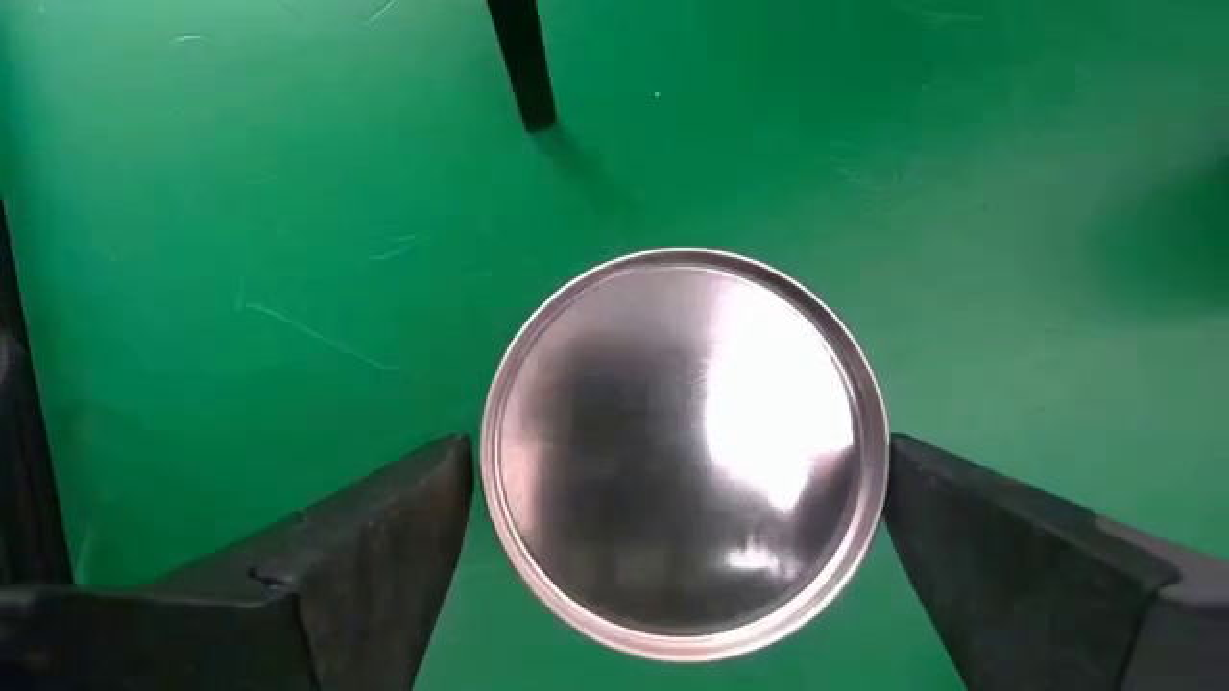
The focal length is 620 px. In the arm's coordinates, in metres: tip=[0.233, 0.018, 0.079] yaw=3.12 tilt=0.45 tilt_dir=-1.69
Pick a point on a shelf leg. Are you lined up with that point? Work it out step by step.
Shelf leg: pixel (519, 70)
Spot straight below the gripper: (677, 459)
Error right in the image ≈ -0.039 m
Error up in the image ≈ 0.117 m
Image right, in the arm's axes = (cos(yaw), sin(yaw)) = (cos(3.12), sin(3.12)) = (-1.000, 0.022)
Image up, in the arm's axes = (-sin(yaw), cos(yaw)) = (-0.022, -1.000)
Move = error right × image right + error up × image up = -0.039 × (-1.000, 0.022) + 0.117 × (-0.022, -1.000) = (0.036, -0.118) m
New position = tip + move = (0.233, 0.018) + (0.036, -0.118) = (0.269, -0.100) m
Length of the move = √(0.036² + (-0.118)²) = 0.123 m
Lined up (within 0.02 m)? 0.123 ≥ 0.02, so no
